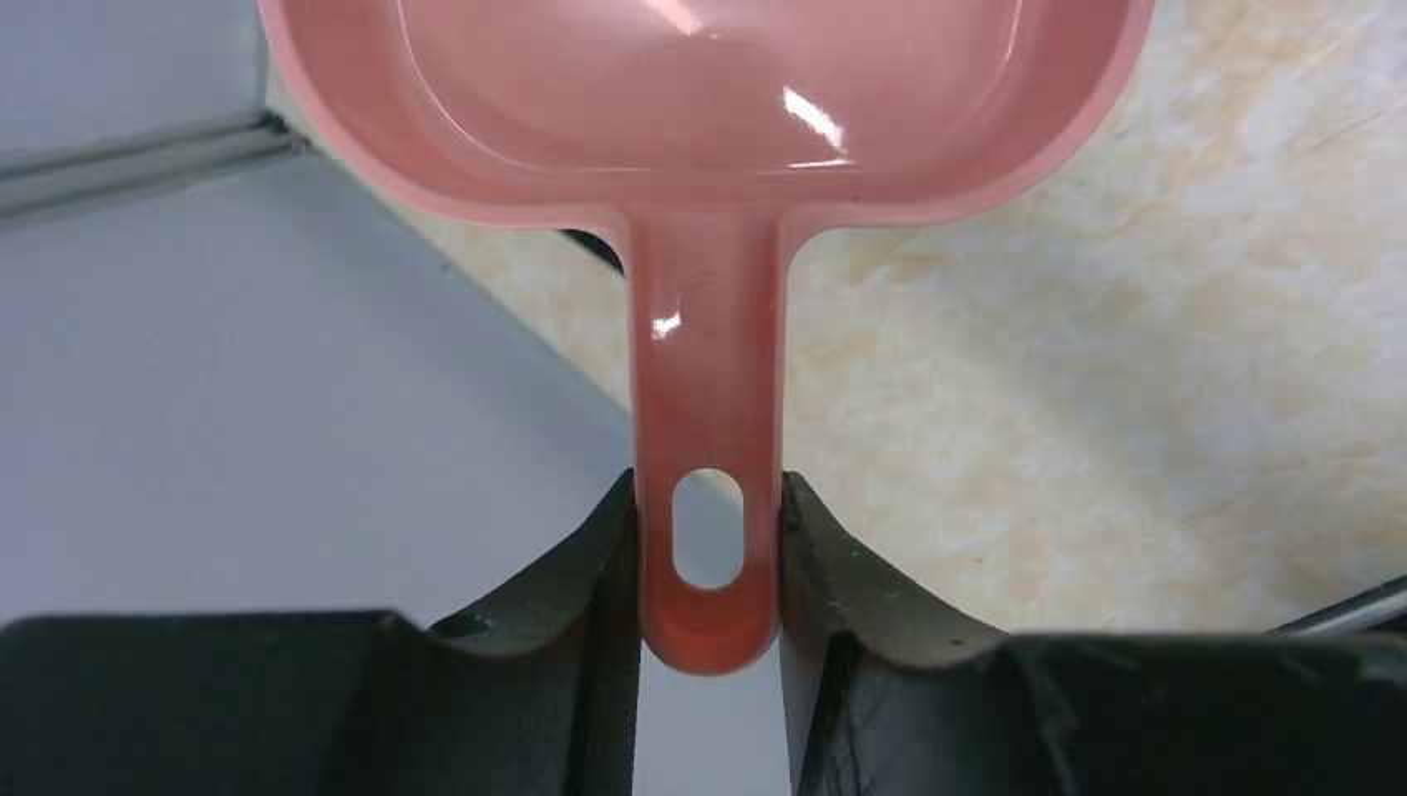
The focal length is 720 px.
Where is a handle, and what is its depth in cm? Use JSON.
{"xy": [705, 266], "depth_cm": 12.1}
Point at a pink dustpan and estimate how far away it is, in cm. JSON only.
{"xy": [701, 128], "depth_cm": 13.7}
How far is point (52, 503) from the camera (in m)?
0.368
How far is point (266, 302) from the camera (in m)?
0.498
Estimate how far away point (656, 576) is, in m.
0.128
